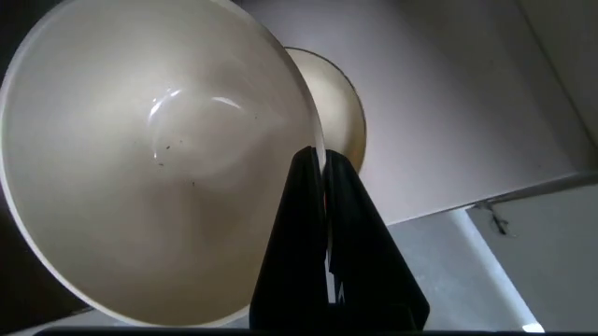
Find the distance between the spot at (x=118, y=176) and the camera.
Its depth is about 18.3 cm.

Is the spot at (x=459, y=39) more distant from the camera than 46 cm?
No.

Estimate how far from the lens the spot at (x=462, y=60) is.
The camera is 20.1 cm from the spot at (x=462, y=60).

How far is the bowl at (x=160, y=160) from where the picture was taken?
The depth is 19.6 cm.

